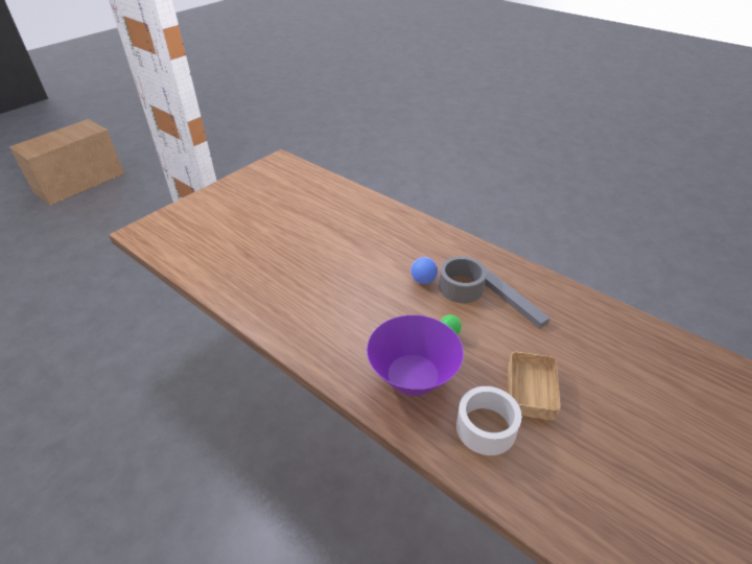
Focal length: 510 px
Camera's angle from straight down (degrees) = 48
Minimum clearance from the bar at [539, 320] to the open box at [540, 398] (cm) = 9.1
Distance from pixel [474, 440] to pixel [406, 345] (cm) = 22.3
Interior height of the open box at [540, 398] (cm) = 2.7
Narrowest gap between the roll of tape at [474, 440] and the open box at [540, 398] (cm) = 0.6
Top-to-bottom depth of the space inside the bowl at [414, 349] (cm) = 6.8
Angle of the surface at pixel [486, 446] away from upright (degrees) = 0
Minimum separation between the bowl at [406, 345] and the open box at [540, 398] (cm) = 9.5
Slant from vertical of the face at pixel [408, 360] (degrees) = 89
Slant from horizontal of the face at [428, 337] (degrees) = 62
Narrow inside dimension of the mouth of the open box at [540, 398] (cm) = 7.6
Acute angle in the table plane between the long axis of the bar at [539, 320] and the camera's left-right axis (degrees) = 56
